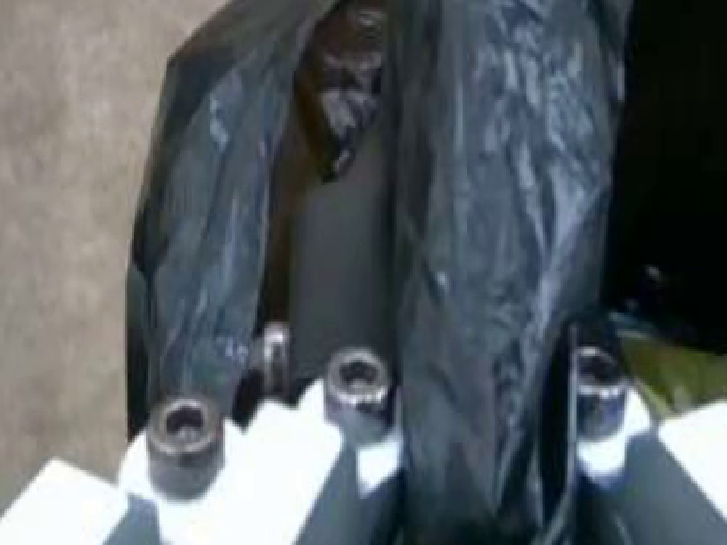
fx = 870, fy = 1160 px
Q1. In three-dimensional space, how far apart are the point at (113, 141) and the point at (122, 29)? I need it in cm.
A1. Roughly 10.7 centimetres in a straight line.

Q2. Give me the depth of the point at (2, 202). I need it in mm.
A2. Roughly 715 millimetres from the viewpoint.

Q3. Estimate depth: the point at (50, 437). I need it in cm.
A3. Maybe 65.1 centimetres.

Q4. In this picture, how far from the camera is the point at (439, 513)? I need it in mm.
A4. The point at (439, 513) sits about 92 millimetres away.

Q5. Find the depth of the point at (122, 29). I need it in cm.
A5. Roughly 84.1 centimetres from the viewpoint.

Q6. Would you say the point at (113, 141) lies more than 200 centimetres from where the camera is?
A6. No

